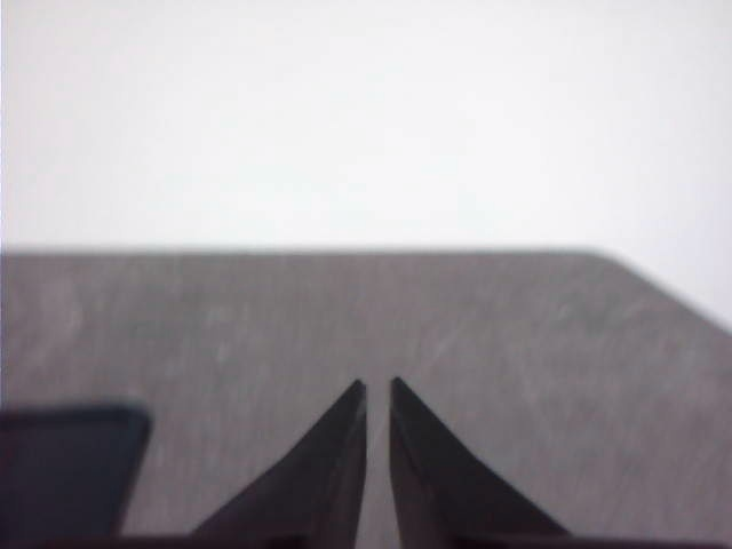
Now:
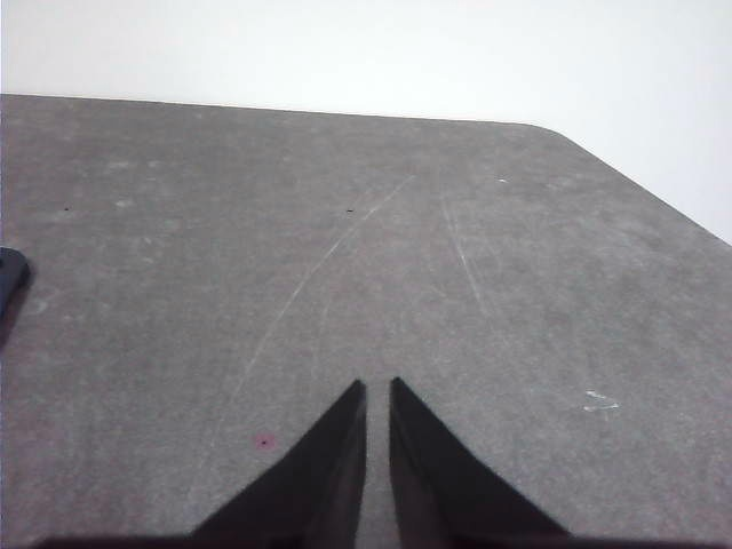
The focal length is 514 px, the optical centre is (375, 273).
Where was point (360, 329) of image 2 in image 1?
hidden
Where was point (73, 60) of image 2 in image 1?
[179, 218]
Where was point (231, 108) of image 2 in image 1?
[308, 250]
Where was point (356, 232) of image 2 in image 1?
[424, 373]
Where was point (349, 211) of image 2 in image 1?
[417, 350]
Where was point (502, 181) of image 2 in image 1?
[562, 313]
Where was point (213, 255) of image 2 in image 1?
[298, 400]
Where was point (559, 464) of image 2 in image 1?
out of view
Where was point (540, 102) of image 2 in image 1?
[593, 233]
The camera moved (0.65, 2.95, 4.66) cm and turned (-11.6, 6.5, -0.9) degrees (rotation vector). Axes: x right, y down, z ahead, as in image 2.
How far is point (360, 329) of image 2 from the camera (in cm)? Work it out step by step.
Match in image 1: hidden, so can't triangulate
Depth by eye: about 33.1 cm
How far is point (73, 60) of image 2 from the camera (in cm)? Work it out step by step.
Match in image 1: (179, 218)
Lens distortion: small
Corrected for the turn = (179, 218) rotated by (11.6, -6.5, 0.9) degrees = (100, 99)
Shift in y = 99 - 60 = 39 px
Pixels from centre = 99 - 273 = -174 px
Depth = (focal length * move down - pixels from centre * move ahead) / shift = (514 * 2.95 - (-174) * 4.66) / 39 = (1516.3 - (-810.84)) / 39 = 2327.14 / 39 = 59.7 cm
